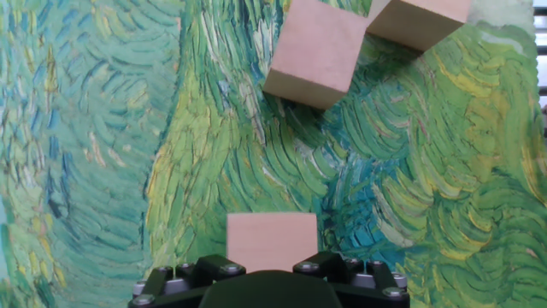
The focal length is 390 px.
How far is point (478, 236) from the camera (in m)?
0.342
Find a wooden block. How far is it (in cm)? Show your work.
Location: (272, 238)
Opposite edges: (227, 242), (317, 242)
Apparent span = 317 − 227 = 90 px
True span ≈ 6.0 cm
Depth = focal length × true span / apparent span = 390 × 6.0 / 90 = 26.0 cm
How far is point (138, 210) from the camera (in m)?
0.300
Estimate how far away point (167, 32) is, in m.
0.319
